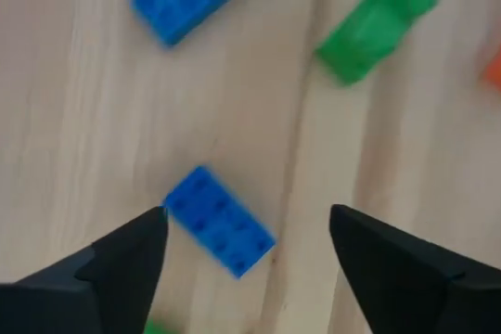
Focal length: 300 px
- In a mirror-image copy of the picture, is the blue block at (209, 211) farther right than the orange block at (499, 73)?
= yes
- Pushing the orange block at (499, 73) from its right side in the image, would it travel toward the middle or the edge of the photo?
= the middle
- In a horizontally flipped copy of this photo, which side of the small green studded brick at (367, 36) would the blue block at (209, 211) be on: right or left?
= right
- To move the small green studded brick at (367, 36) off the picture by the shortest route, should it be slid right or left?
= right
